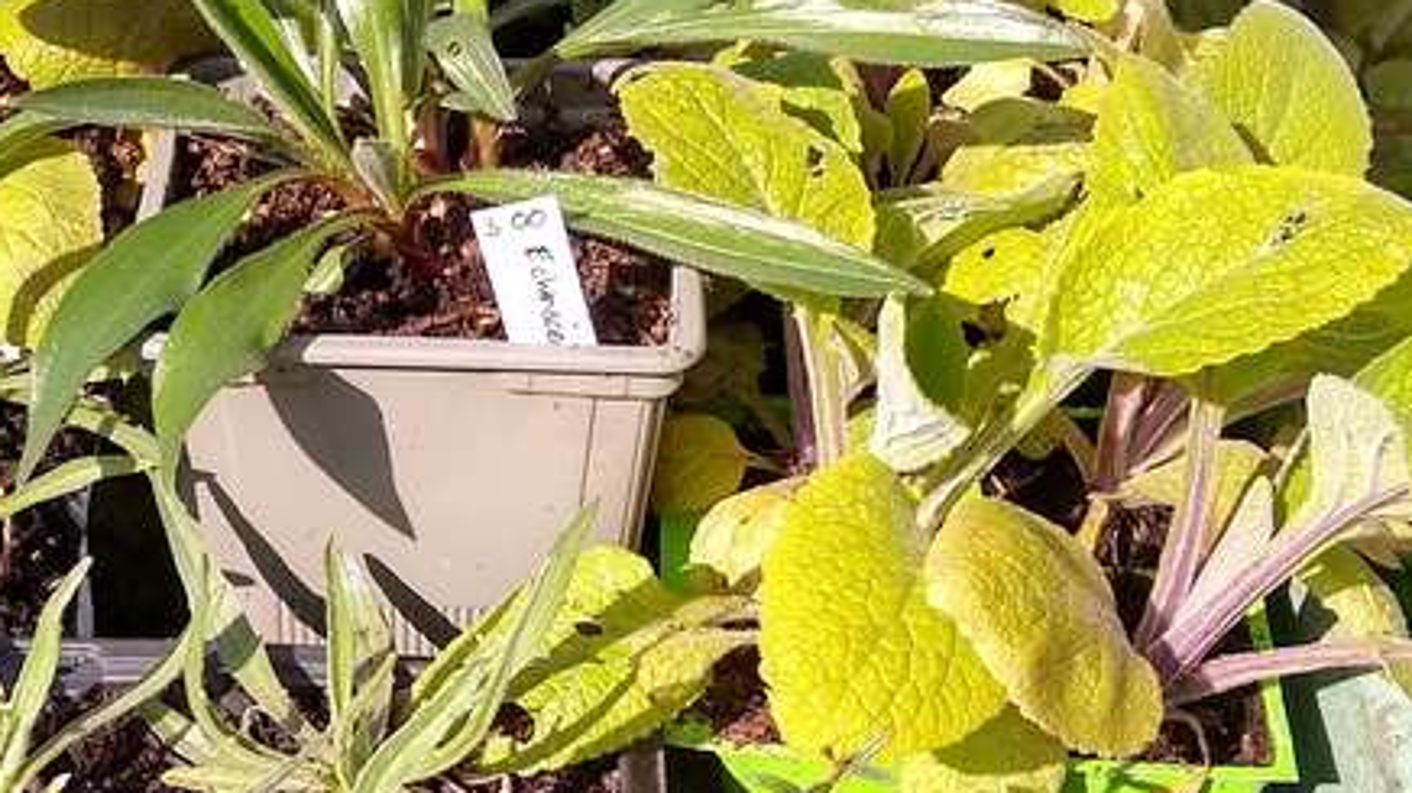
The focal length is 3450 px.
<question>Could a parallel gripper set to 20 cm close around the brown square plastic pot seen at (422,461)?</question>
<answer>Yep.</answer>
